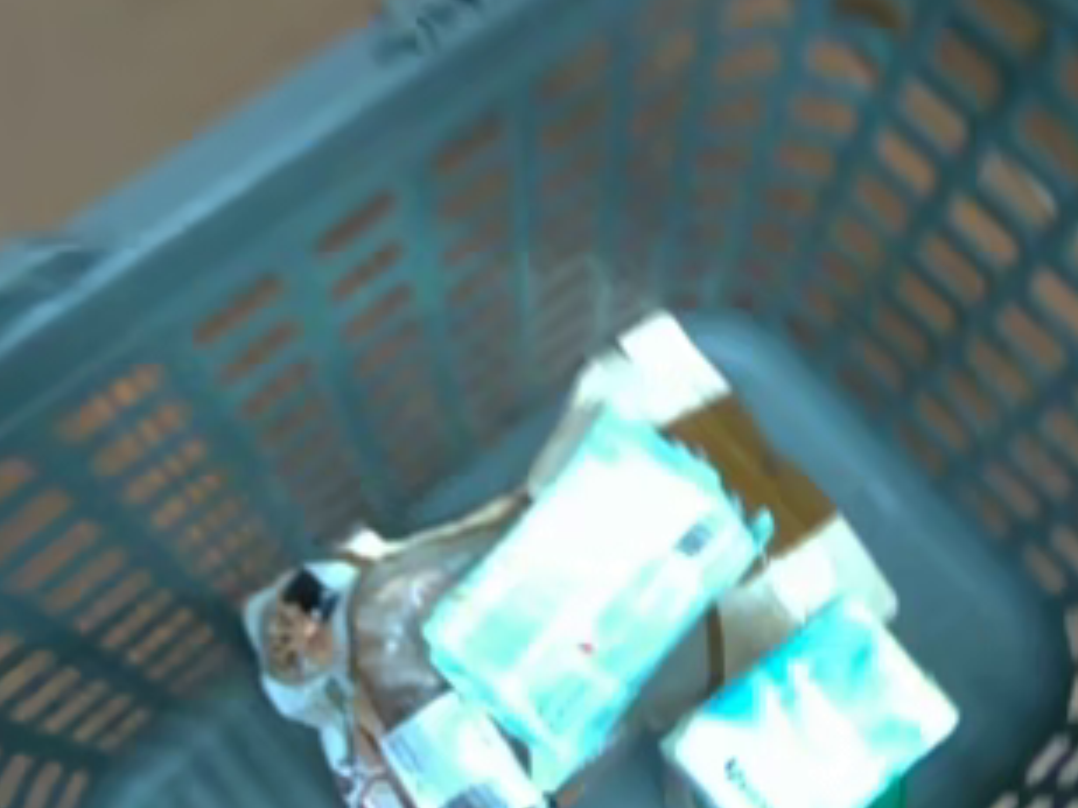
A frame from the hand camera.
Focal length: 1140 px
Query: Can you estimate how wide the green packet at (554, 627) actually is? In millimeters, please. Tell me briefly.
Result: The estimated width of the green packet at (554, 627) is 69 mm.
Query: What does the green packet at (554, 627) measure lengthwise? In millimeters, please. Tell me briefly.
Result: The longest side of the green packet at (554, 627) is approximately 120 mm.
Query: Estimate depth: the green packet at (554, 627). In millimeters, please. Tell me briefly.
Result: The green packet at (554, 627) is at a depth of 400 mm.
